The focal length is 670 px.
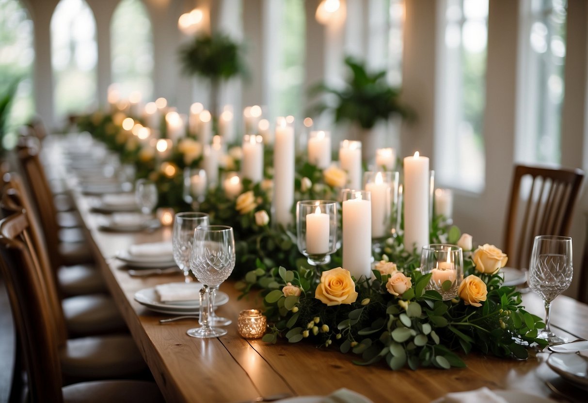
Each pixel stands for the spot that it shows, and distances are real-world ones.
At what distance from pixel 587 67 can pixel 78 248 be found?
3126 millimetres

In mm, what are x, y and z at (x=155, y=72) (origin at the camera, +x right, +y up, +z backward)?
(-2670, 2488, -12859)

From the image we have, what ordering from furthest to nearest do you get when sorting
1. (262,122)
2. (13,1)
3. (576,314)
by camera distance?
(13,1)
(262,122)
(576,314)

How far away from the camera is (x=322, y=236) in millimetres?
1561

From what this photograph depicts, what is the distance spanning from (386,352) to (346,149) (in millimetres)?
1011

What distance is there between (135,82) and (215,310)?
38.6ft

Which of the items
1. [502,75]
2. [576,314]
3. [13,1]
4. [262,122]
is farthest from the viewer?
[13,1]

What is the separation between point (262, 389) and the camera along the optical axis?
3.99 ft

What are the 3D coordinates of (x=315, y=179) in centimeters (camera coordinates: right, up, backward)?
(7, 8, -229)

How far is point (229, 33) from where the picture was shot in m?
12.0

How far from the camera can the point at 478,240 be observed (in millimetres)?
5078

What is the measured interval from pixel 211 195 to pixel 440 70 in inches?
148

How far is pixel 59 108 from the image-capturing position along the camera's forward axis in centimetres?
1206

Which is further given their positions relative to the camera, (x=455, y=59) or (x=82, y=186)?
(x=455, y=59)

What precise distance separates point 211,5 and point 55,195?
757 centimetres

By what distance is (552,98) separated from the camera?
450 cm

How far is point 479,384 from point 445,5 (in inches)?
194

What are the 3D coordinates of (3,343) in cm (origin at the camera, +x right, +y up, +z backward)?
(-165, -80, -379)

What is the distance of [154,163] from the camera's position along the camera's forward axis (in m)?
3.58

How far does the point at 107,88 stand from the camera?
40.5 ft

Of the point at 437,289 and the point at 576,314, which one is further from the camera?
the point at 576,314

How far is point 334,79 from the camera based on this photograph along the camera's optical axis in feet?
27.2

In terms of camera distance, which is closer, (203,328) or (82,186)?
(203,328)
